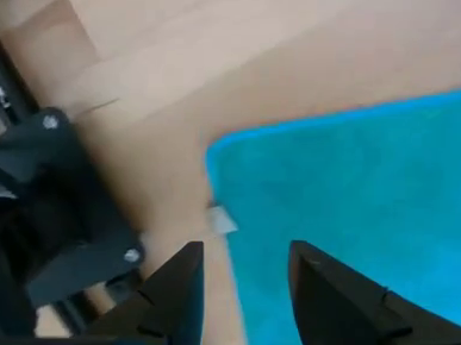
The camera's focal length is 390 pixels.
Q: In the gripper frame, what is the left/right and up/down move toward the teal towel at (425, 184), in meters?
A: 0.132 meters to the right, 0.024 meters down.
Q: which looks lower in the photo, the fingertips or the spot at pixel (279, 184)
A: The fingertips.
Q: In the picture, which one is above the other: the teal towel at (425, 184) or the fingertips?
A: The teal towel at (425, 184).
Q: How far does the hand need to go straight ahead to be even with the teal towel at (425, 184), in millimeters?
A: About 141 millimeters.
